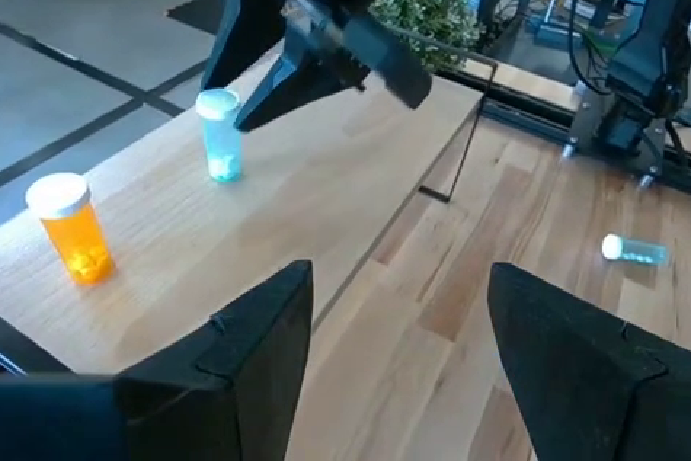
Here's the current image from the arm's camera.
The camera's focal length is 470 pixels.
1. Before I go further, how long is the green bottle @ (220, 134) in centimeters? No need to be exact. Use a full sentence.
Measured end to end, the green bottle @ (220, 134) is approximately 7 cm.
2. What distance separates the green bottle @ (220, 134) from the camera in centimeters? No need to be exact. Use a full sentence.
Along the camera's viewing axis, the green bottle @ (220, 134) is 31 cm out.
